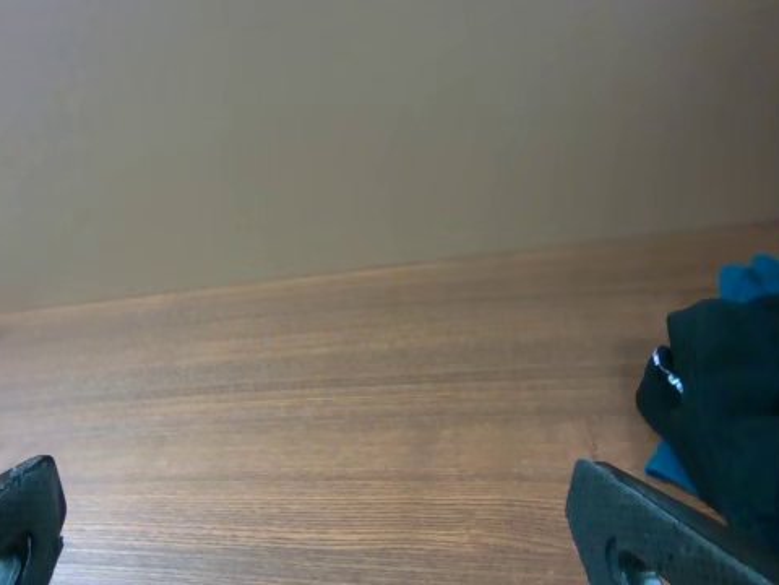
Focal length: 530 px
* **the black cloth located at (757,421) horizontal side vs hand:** right
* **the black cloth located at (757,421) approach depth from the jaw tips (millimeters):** 155
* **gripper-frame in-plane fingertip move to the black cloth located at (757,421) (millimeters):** 230 to the right; 109 down
